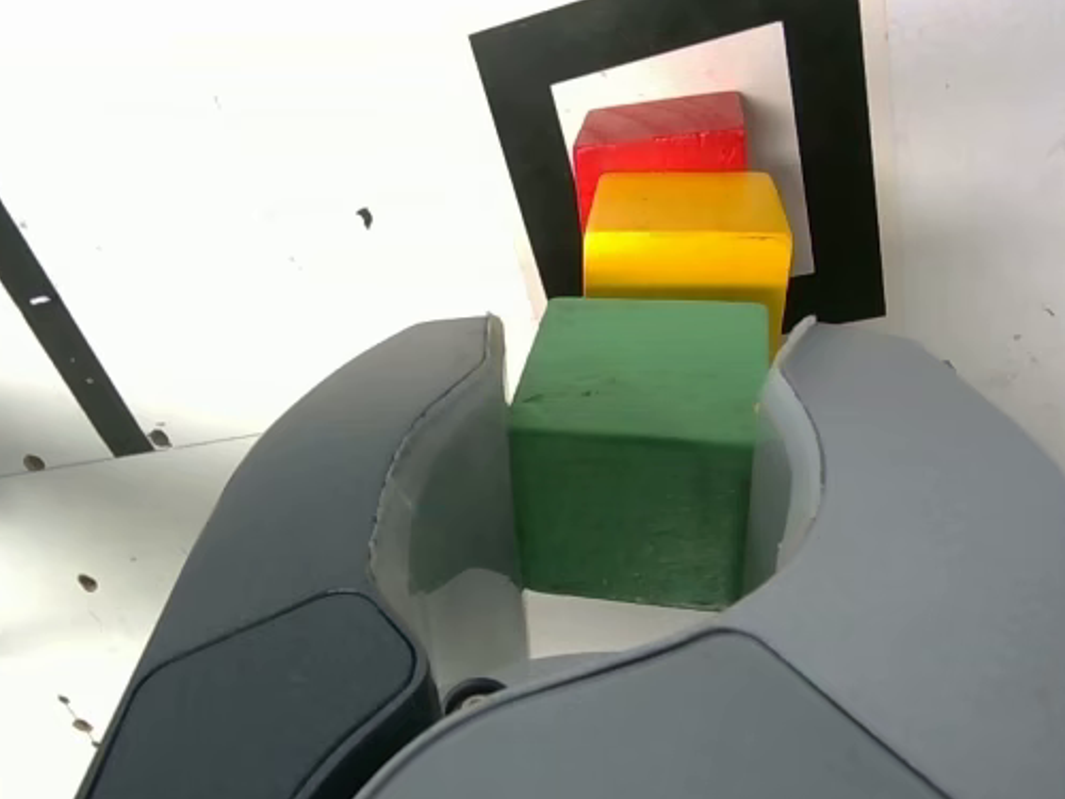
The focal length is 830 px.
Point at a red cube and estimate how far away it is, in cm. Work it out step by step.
Location: (680, 135)
Endpoints: (575, 171), (744, 147)
Span in pixels = √((744 - 575)² + (171 - 147)²) = 171 px
Real span ≈ 3.9 cm
Depth = focal length · real span / span in pixels = 830 · 3.9 / 171 = 18.9 cm
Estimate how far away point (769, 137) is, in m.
0.225
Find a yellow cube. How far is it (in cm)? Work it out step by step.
Location: (667, 233)
Endpoints: (584, 239), (789, 267)
Span in pixels = √((789 - 584)² + (267 - 239)²) = 207 px
Real span ≈ 4.0 cm
Depth = focal length · real span / span in pixels = 830 · 4.0 / 207 = 16.0 cm
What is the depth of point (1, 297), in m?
0.298
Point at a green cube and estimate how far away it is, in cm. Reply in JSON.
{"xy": [633, 422], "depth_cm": 12.1}
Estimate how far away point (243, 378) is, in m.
0.299
